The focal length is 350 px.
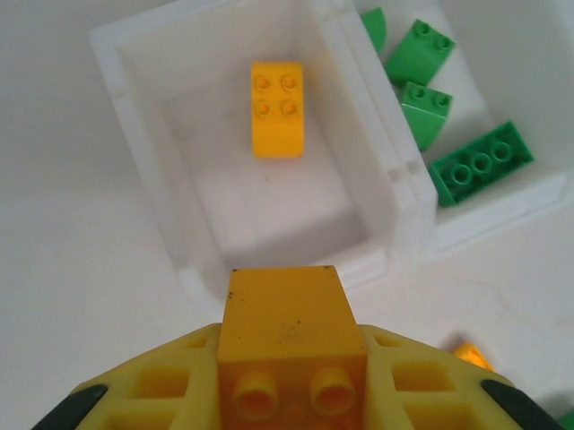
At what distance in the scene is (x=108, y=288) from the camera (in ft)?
0.787

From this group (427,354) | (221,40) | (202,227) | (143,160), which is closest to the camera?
(427,354)

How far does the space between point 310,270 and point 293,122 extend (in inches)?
5.19

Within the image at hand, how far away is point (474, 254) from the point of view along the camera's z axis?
251mm

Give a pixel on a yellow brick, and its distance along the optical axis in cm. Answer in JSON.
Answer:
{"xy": [285, 313], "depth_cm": 8.2}

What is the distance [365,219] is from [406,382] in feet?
0.547

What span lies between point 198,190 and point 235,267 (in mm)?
59

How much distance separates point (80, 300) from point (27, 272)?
0.135 feet

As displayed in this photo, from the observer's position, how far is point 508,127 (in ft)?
0.762

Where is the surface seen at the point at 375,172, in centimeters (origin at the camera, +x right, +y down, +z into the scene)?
(4.6, -2.2, 18.3)

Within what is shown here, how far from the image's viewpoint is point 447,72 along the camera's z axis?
25.8 centimetres

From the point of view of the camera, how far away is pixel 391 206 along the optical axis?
7.01 inches

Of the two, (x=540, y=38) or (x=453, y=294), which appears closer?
(x=540, y=38)

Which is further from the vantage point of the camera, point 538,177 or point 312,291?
point 538,177

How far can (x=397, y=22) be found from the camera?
0.257 m

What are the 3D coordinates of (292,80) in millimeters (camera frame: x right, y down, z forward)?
(3, -81, 211)

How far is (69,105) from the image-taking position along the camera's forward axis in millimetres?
249

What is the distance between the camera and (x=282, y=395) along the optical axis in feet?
0.238
